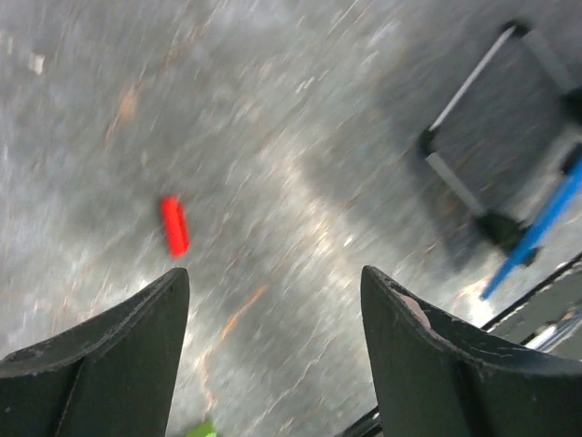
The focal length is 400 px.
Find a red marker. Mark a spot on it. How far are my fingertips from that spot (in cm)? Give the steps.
Where the fingertips would meet: at (273, 276), depth ≈ 14.9 cm
Red marker: at (172, 209), depth ≈ 28.6 cm
Forward = object depth - fingertip depth = 28.6 - 14.9 = 13.7 cm
Right of the fingertips ≈ -7.4 cm
Down from the fingertips ≈ -3.0 cm
Straight-line distance = sqrt(forward^2 + right^2 + down^2) = sqrt(13.7^2 + (-7.4)^2 + (-3.0)^2) = 15.9 cm
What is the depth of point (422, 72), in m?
0.340
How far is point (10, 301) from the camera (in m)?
0.267
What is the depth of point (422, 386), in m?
0.085
